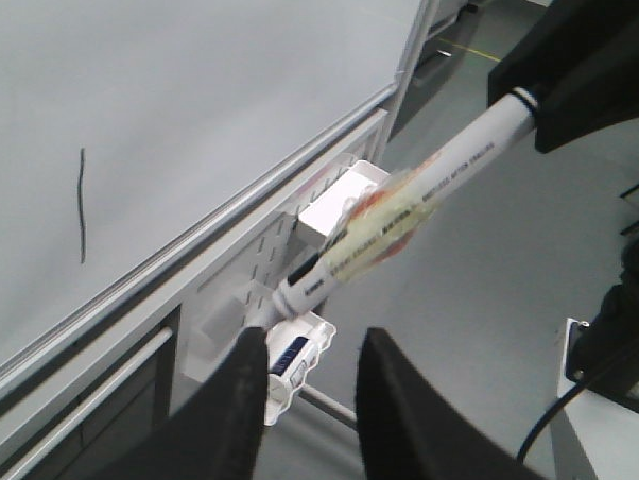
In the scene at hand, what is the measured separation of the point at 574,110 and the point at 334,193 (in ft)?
1.781

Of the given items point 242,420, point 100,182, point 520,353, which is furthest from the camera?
point 520,353

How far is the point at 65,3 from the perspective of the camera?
0.200 m

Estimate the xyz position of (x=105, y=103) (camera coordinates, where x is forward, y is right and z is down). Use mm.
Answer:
(245, -101, -64)

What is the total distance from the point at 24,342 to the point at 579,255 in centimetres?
211.9

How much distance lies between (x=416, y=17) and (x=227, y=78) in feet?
1.381

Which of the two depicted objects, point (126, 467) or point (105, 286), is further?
point (105, 286)

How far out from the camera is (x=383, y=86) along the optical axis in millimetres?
679

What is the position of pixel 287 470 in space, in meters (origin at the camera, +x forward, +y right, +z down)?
(1.176, -0.071, 0.503)

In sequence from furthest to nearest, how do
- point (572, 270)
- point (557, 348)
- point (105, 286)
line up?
point (572, 270) → point (557, 348) → point (105, 286)

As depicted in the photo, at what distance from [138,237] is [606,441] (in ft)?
1.345

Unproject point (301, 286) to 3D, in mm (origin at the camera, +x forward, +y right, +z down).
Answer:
(179, -6, 16)

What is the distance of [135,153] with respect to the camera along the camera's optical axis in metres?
0.283

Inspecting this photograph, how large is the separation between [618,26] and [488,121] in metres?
0.055

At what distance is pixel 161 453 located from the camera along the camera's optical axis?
69mm

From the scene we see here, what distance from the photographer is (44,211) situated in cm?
24.4

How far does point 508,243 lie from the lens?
6.594 feet

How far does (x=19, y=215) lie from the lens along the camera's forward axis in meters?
0.232

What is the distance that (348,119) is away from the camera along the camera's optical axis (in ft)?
1.984

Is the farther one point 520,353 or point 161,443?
point 520,353

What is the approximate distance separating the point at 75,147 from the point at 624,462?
0.468 meters

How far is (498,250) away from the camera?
6.429ft

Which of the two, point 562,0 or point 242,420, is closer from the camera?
point 242,420
